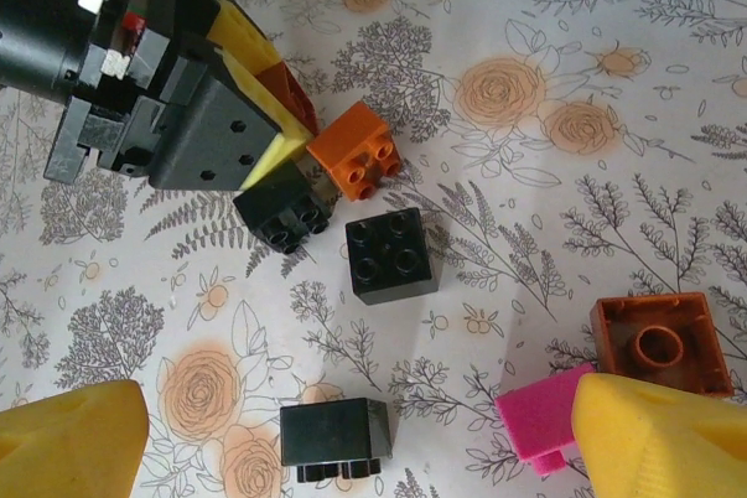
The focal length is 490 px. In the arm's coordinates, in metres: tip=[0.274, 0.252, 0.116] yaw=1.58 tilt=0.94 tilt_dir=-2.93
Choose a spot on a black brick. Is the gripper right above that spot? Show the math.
Black brick: pixel (336, 440)
Where the gripper would land: (432, 429)
Offset right in the picture ≈ -0.028 m
Offset up in the picture ≈ -0.004 m
Picture right, in the arm's axes = (cos(yaw), sin(yaw)) = (cos(1.58), sin(1.58)) = (-0.009, 1.000)
Picture up, in the arm's axes = (-sin(yaw), cos(yaw)) = (-1.000, -0.009)
Move = offset right × picture right + offset up × picture up = -0.028 × (-0.009, 1.000) + (-0.004) × (-1.000, -0.009) = (0.004, -0.028) m
New position = tip + move = (0.274, 0.252) + (0.004, -0.028) = (0.278, 0.224) m
Distance to move = √(0.004² + (-0.028)²) = 0.028 m
Lined up (within 0.02 m)? 0.028 ≥ 0.02, so no
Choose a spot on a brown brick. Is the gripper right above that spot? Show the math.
Brown brick: pixel (662, 345)
Where the gripper would land: (432, 429)
Offset right in the picture ≈ 0.079 m
Offset up in the picture ≈ 0.021 m
Picture right, in the arm's axes = (cos(yaw), sin(yaw)) = (cos(1.58), sin(1.58)) = (-0.009, 1.000)
Picture up, in the arm's axes = (-sin(yaw), cos(yaw)) = (-1.000, -0.009)
Move = offset right × picture right + offset up × picture up = 0.079 × (-0.009, 1.000) + 0.021 × (-1.000, -0.009) = (-0.022, 0.079) m
New position = tip + move = (0.274, 0.252) + (-0.022, 0.079) = (0.252, 0.331) m
Distance to move = √((-0.022)² + 0.079²) = 0.082 m
Lined up (within 0.02 m)? 0.082 ≥ 0.02, so no
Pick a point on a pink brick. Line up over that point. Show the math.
Pink brick: pixel (541, 416)
Where the gripper would land: (432, 429)
Offset right in the picture ≈ 0.037 m
Offset up in the picture ≈ 0.001 m
Picture right, in the arm's axes = (cos(yaw), sin(yaw)) = (cos(1.58), sin(1.58)) = (-0.009, 1.000)
Picture up, in the arm's axes = (-sin(yaw), cos(yaw)) = (-1.000, -0.009)
Move = offset right × picture right + offset up × picture up = 0.037 × (-0.009, 1.000) + 0.001 × (-1.000, -0.009) = (-0.001, 0.037) m
New position = tip + move = (0.274, 0.252) + (-0.001, 0.037) = (0.273, 0.289) m
Distance to move = √((-0.001)² + 0.037²) = 0.037 m
Lined up before moving (within 0.02 m)? 0.037 ≥ 0.02, so no
